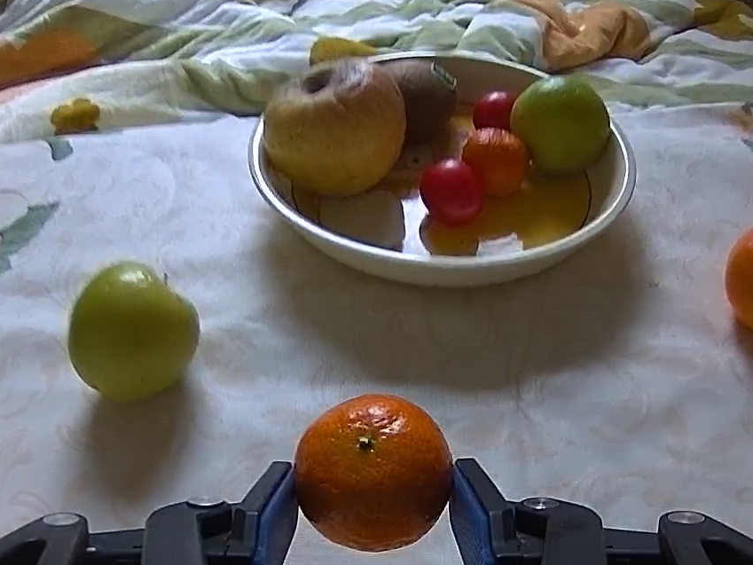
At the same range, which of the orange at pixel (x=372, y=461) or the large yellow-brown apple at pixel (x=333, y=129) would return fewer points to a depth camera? the orange
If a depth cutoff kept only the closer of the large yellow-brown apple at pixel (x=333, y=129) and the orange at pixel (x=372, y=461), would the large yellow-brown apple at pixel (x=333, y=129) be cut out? yes
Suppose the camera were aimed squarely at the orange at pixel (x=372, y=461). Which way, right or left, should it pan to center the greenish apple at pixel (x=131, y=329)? left
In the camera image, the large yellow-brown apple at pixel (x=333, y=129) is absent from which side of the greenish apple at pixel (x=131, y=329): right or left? left
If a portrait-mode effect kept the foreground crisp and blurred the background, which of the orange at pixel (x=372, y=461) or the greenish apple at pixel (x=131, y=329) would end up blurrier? the greenish apple
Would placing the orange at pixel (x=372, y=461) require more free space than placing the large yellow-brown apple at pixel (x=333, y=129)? no
